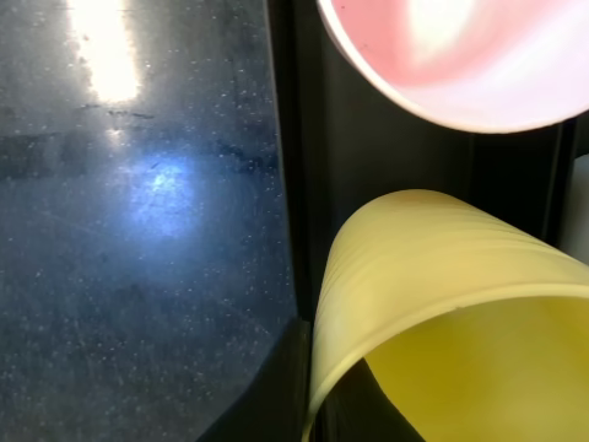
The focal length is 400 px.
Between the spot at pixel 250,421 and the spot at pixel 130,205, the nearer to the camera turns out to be the spot at pixel 250,421.
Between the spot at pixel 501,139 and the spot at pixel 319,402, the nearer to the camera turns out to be the spot at pixel 319,402.
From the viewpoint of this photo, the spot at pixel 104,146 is 155 mm away.
